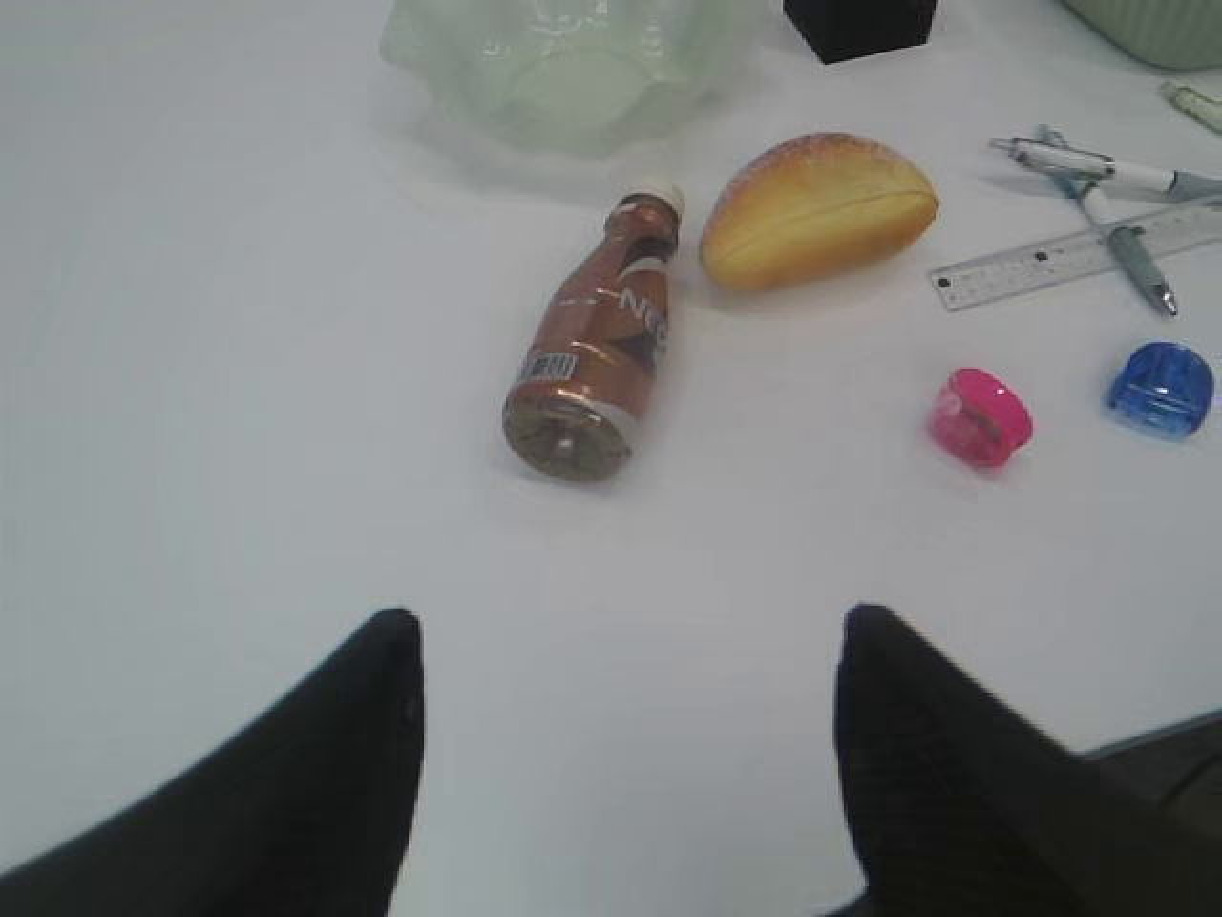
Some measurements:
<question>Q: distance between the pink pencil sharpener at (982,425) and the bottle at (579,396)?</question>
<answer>The distance is about 16.8 centimeters.</answer>
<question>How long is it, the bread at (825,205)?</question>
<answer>10.9 centimeters end to end.</answer>
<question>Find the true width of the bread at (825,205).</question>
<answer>Somewhere near 6.5 centimeters.</answer>
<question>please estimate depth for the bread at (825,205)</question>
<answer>Its depth is about 43.8 centimeters.</answer>
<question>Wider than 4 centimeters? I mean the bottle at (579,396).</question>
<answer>Yes</answer>
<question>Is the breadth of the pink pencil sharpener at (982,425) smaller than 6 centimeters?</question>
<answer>Yes</answer>
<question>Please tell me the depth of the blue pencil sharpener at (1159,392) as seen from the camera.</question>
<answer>41.1 centimeters from the camera.</answer>
